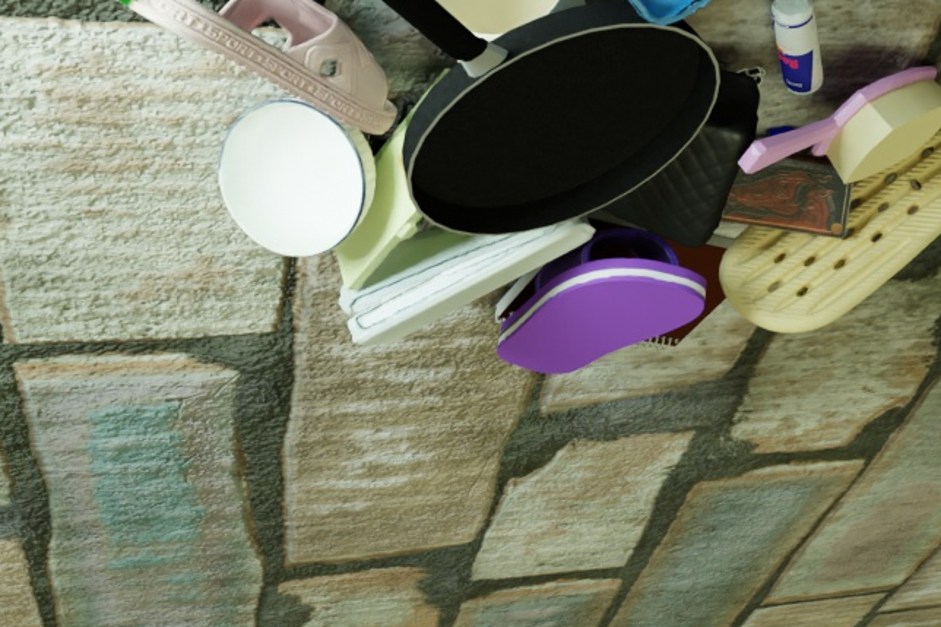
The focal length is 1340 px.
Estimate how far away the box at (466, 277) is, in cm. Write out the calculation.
Edge pixels: (351, 341), (587, 223)
Actual span across the line of sight ≈ 21.3 cm
Span in the image = √((587 - 351)² + (341 - 223)²) = 264 px
Distance = focal length × actual span / span in the image = 1340 × 21.3 / 264 = 108.1 cm
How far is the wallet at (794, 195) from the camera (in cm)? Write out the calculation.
Edge pixels: (732, 182), (849, 198)
Actual span across the line of sight ≈ 10.2 cm
Span in the image = √((849 - 732)² + (198 - 182)²) = 118 px
Distance = focal length × actual span / span in the image = 1340 × 10.2 / 118 = 115.8 cm
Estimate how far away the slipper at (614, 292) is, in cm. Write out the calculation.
Edge pixels: (496, 353), (698, 273)
Actual span across the line of sight ≈ 19.4 cm
Span in the image = √((698 - 496)² + (353 - 273)²) = 217 px
Distance = focal length × actual span / span in the image = 1340 × 19.4 / 217 = 119.8 cm
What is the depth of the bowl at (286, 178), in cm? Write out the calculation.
Edge pixels: (295, 99), (295, 257)
Actual span across the line of sight ≈ 11.8 cm
Span in the image = 257 - 99 = 158 px
Distance = focal length × actual span / span in the image = 1340 × 11.8 / 158 = 100.1 cm
